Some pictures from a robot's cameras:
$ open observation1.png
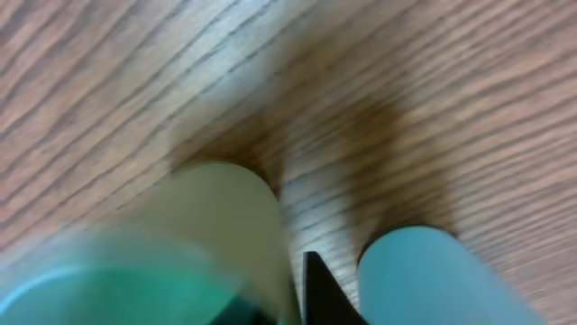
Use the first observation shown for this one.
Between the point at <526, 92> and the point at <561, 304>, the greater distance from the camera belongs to the point at <561, 304>.
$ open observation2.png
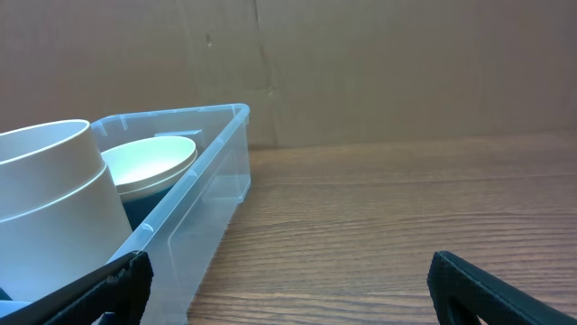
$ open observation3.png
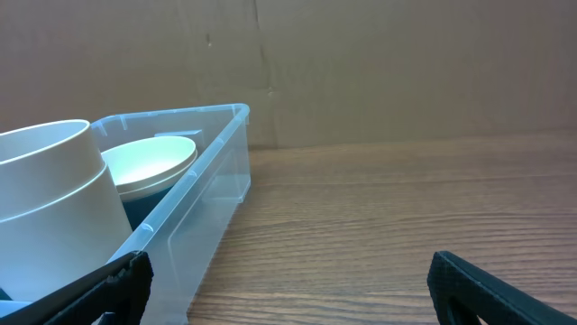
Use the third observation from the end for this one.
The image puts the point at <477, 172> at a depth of 0.137 meters.
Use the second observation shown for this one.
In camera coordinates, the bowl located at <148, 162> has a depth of 0.464 meters.
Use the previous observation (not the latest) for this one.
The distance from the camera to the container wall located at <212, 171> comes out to 0.325 meters.
